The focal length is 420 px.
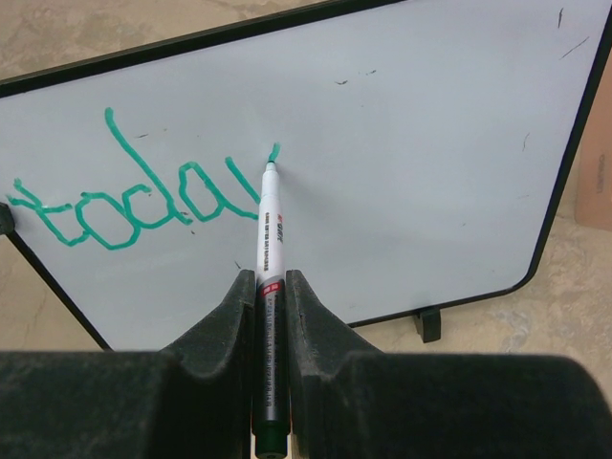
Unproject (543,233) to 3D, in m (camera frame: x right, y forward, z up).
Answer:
(0.145, 0.264, -0.003)

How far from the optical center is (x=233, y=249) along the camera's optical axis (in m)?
0.233

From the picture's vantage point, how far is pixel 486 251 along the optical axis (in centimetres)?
26.5

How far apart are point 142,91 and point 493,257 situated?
0.740ft

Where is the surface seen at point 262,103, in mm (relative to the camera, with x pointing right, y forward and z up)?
(-19, 182, 55)

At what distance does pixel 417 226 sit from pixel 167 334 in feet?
0.570

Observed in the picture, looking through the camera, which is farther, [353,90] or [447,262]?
[447,262]

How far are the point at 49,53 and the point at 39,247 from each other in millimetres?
274

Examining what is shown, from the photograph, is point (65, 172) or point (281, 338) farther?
point (65, 172)

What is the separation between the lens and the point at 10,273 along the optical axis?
13.13 inches

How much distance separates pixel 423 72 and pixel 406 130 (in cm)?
2.7

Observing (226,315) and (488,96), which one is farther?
(488,96)

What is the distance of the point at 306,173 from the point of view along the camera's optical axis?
208mm

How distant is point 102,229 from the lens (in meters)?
0.211

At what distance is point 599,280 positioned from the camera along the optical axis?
0.328 metres

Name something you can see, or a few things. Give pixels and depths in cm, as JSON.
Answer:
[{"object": "white marker", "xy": [266, 229], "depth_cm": 16.1}]

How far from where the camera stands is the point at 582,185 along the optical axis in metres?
0.334

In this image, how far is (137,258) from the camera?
227mm
